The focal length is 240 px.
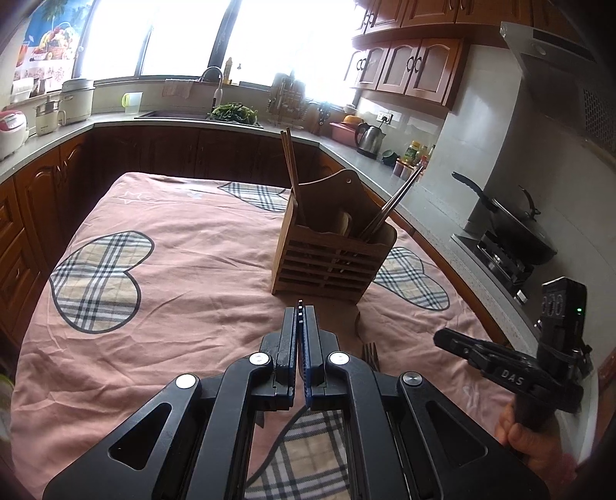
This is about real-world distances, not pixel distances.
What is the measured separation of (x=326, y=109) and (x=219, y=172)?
37.27 inches

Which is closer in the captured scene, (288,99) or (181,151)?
(181,151)

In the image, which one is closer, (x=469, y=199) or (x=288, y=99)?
(x=469, y=199)

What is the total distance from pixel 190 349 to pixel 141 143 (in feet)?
4.389

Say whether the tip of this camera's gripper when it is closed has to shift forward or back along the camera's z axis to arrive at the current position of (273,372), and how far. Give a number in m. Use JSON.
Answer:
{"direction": "back", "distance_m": 0.052}

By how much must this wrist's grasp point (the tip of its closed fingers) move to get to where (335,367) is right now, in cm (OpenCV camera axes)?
(1.4, 0.6, -5.4)

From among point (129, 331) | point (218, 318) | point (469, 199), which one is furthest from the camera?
point (469, 199)

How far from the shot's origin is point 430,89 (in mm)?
830

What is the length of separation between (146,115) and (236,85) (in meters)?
0.715

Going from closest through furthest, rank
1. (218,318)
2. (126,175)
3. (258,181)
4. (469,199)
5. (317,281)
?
(218,318) < (317,281) < (126,175) < (469,199) < (258,181)

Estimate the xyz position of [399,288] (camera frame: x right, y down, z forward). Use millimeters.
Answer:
(204, 71, 436)

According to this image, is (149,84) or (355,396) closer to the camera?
(355,396)

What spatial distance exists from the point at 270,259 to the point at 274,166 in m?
1.114

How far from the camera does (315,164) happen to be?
138.1cm

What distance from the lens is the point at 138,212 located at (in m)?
0.396

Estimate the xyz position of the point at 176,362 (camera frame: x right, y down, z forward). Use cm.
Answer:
(-12.7, 11.6, 21.0)

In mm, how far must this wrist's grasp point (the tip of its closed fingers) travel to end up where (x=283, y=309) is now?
197

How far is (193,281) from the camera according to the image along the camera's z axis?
0.310 m

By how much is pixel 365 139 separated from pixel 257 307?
1.508 metres

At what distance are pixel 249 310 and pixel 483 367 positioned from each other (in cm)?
27.4

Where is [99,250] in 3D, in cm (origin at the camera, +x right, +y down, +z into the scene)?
(-31.7, -0.3, 28.6)

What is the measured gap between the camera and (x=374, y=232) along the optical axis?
0.342 meters

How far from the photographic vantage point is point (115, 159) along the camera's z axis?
3.397ft

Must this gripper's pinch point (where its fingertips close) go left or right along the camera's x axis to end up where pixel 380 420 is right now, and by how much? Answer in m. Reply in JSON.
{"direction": "right", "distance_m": 0.023}

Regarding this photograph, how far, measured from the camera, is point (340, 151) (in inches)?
50.12

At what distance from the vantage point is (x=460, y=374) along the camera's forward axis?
275 millimetres

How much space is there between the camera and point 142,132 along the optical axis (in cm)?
100.6
